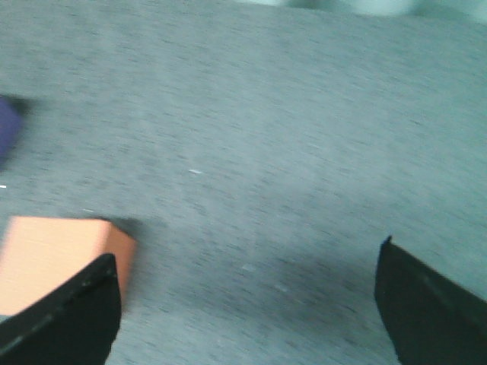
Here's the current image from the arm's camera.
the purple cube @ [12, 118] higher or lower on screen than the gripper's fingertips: higher
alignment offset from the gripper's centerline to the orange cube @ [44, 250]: 126 mm left; 56 mm down
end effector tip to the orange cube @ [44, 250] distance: 172 mm
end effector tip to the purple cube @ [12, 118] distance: 309 mm
